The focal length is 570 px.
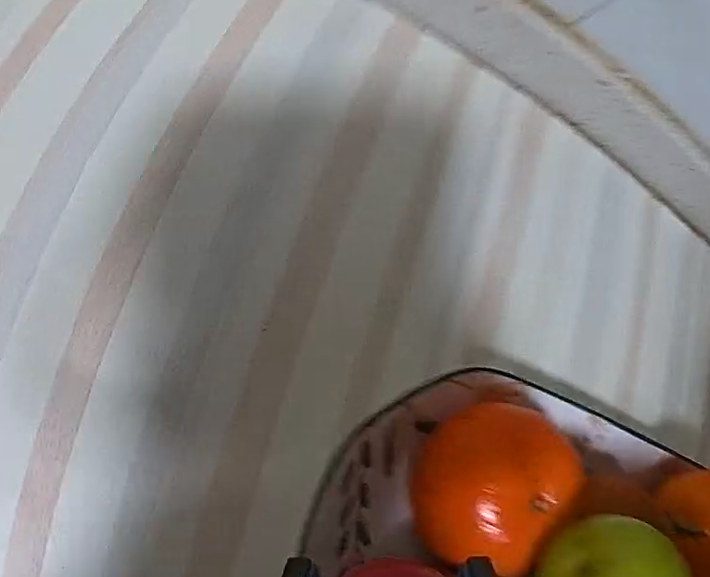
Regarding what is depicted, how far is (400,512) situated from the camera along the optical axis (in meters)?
0.195

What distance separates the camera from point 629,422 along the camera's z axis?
0.870 feet

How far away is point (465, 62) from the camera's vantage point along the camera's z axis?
0.270m

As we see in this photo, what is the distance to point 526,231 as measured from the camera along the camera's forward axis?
261 millimetres

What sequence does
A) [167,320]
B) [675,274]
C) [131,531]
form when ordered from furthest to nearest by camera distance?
[675,274] > [167,320] > [131,531]

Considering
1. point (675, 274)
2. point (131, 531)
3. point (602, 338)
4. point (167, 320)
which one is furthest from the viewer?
point (675, 274)

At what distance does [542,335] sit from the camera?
25.2 centimetres

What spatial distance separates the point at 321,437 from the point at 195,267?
0.077m

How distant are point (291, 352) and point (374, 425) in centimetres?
4.4

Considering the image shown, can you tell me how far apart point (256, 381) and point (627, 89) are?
23.0cm

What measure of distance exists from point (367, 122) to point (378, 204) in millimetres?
38

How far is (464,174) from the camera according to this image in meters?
0.253

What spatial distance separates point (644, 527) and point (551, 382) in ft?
0.349

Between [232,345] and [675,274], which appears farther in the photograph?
[675,274]

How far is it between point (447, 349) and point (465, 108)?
11.9 cm

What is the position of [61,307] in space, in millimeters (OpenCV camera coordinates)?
(-99, 2, 176)

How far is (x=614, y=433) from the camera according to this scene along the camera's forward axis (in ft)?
0.741

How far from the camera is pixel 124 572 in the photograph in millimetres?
163

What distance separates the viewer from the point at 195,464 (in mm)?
182

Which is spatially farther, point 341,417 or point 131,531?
point 341,417

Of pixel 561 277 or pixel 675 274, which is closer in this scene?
pixel 561 277

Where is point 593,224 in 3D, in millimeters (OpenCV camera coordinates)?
(124, -38, 282)

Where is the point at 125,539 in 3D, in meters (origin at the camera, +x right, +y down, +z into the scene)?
(-0.079, 0.080, 0.166)
